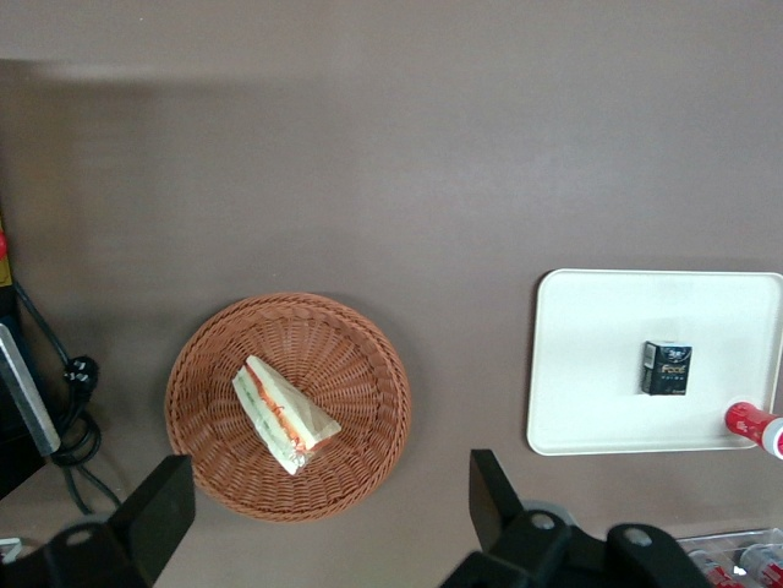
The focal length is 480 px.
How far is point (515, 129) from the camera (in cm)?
60.1
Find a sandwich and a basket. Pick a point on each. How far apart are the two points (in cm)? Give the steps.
Sandwich: at (283, 415), depth ≈ 52.9 cm
Basket: at (367, 368), depth ≈ 61.4 cm
Gap in the image plane ≈ 9.9 cm
Depth gap = 61.4 − 52.9 = 8.5 cm
Straight-line distance = √(gap in the image plane² + depth gap²) = √(9.9² + 8.5²) = 13.0 cm
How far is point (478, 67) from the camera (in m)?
0.585
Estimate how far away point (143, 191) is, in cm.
56.6
